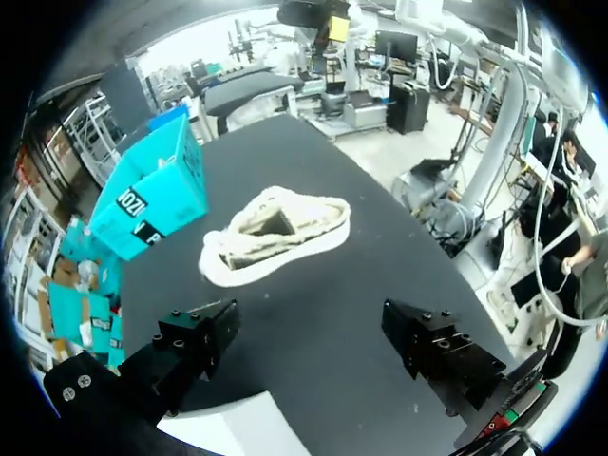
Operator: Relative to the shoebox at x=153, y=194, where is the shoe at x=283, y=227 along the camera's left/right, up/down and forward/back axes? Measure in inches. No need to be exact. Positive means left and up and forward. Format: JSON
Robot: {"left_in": -11, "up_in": -3, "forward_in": 0}
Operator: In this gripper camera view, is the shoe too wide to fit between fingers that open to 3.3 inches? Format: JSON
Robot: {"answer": true}
